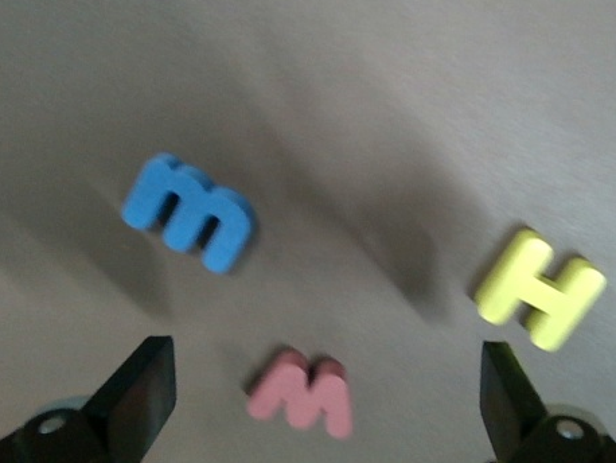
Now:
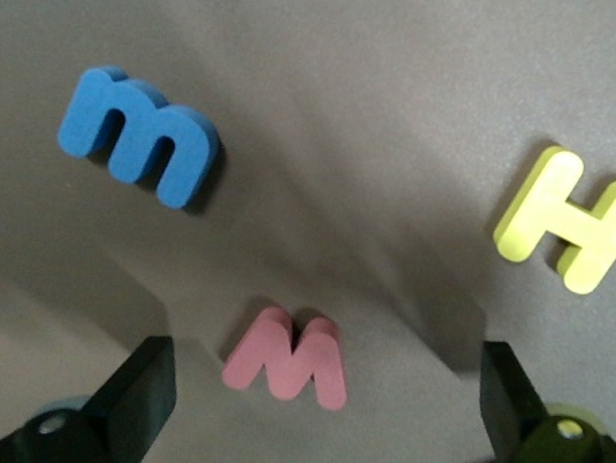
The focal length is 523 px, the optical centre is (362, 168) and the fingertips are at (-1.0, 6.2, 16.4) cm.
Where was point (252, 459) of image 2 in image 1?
out of view
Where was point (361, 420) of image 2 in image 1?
[362, 447]
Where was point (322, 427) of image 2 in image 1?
[329, 452]
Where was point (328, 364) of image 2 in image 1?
[337, 401]
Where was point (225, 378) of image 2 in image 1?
[249, 410]
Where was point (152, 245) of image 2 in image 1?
[194, 299]
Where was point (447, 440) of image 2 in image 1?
out of view
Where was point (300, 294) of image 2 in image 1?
[316, 342]
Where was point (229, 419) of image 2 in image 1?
[251, 443]
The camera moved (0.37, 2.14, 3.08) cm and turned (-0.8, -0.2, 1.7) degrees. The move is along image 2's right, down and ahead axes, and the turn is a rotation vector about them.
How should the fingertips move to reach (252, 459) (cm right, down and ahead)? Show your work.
Match in image 1: out of view, so can't triangulate
Estimated depth ≈ 16.3 cm
Right of the camera = (x - centre x) * depth / focal length = (252 - 362) * 16.3 / 523 = -3.4 cm
Down from the camera = (y - centre y) * depth / focal length = (459 - 168) * 16.3 / 523 = 9.1 cm
Offset = (right, down, depth) - fingertips = (-3.4, 9.1, 16.3) - (-1.0, 6.2, 16.4) = (-2.4, 2.9, -0.1) cm
Between the fingers? no
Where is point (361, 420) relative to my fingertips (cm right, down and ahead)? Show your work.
Match in image 1: (362, 447)
Lens distortion: small
With the camera's turn undone = (362, 447) rotated by (0.8, 0.2, -1.7) degrees = (372, 438)
Parallax in y = 438 - 420 = 18 px
Pixels from centre = 438 - 168 = 270 px
Depth = (focal length * move down - pixels from centre * move ahead) / parallax = (523 * 2.14 - 270 * 3.08) / 18 = (1119.22 - 831.6) / 18 = 287.62 / 18 = 16.0 cm
Right of the camera = (x - centre x) * depth / focal length = (361 - 362) * 16.0 / 523 = 0.0 cm
Down from the camera = (y - centre y) * depth / focal length = (420 - 168) * 16.0 / 523 = 7.7 cm
Offset = (right, down, depth) - fingertips = (0.0, 7.7, 16.0) - (-1.0, 6.2, 16.4) = (1.0, 1.5, -0.4) cm
Between the fingers? maybe
